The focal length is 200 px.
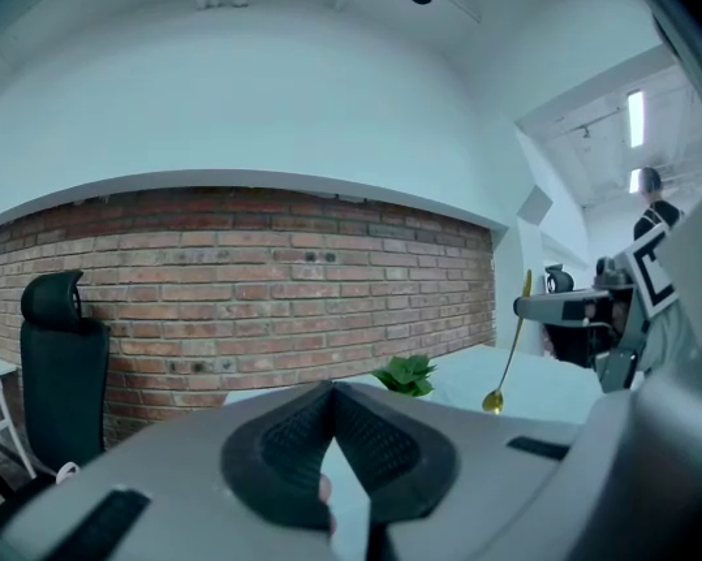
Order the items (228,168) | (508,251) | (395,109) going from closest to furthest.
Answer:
(228,168) < (395,109) < (508,251)

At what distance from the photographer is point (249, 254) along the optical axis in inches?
22.74

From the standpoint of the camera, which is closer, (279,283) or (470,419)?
(470,419)

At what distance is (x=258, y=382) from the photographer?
54.9 centimetres

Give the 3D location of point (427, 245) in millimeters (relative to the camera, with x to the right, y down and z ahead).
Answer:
(355, -163, 878)

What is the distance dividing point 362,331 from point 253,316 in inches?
15.25

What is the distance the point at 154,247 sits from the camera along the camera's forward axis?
1.476 feet

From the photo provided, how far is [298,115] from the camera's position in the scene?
1.736 feet

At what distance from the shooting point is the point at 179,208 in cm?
48.8

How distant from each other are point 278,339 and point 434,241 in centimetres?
79.5

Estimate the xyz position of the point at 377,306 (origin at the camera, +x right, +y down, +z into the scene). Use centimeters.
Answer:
(10.0, 10.0, 74.7)

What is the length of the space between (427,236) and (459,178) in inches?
12.52

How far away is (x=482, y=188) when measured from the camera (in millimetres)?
902

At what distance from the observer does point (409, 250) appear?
83.3 cm

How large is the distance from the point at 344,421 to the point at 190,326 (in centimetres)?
62.8

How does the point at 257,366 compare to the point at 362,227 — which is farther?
the point at 362,227

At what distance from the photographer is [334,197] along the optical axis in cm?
71.2

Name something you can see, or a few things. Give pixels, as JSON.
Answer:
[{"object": "spoon", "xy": [512, 342]}]
